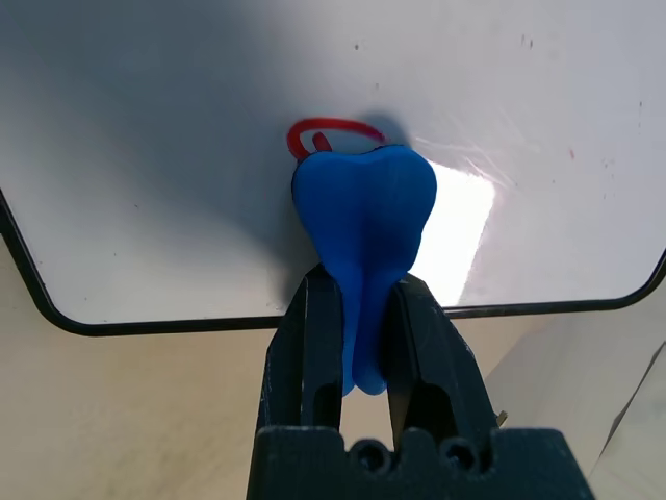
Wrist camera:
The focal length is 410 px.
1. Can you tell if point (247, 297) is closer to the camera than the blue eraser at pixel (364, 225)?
no
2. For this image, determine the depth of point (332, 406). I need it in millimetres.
79 millimetres
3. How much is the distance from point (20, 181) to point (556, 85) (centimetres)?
14.6 centimetres
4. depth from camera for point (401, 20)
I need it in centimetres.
9.8 centimetres
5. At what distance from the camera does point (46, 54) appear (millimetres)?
95 millimetres
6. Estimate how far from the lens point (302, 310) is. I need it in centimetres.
9.6 centimetres
